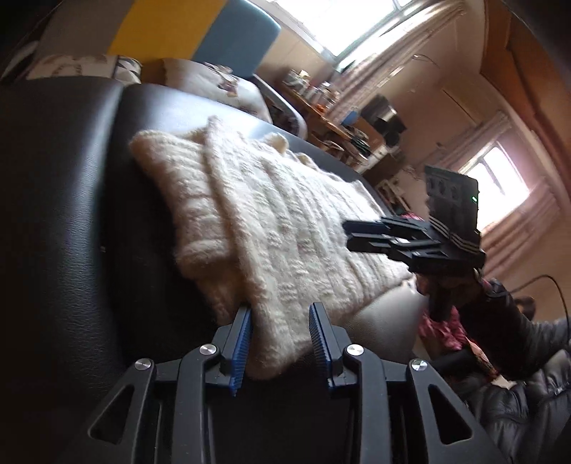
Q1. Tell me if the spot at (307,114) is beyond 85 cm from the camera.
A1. Yes

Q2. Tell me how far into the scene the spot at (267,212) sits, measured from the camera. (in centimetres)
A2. 15.8 cm

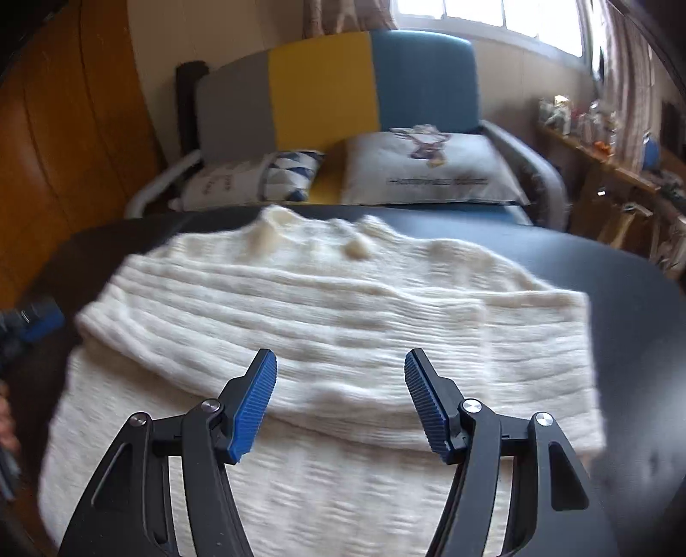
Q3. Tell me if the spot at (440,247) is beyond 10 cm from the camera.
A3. Yes

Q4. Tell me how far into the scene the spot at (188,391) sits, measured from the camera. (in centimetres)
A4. 14.6 cm

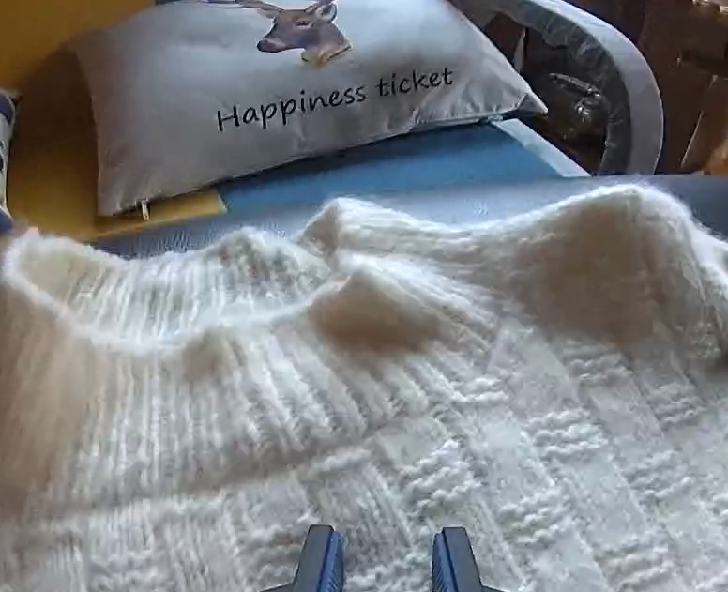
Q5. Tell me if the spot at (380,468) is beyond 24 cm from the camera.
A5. No

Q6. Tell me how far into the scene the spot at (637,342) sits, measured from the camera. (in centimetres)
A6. 15.8 cm

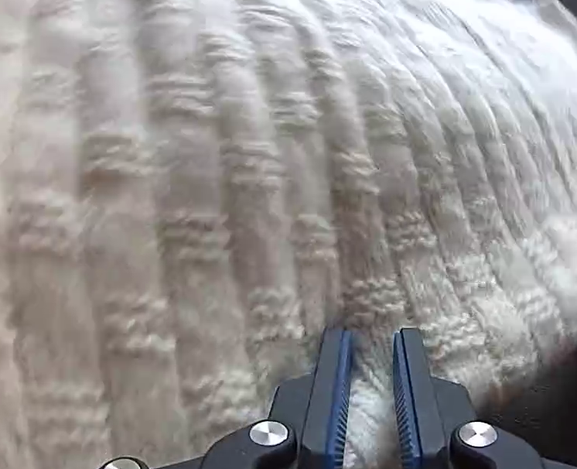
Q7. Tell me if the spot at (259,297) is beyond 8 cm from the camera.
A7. Yes

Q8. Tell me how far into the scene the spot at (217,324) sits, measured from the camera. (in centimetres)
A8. 10.1 cm

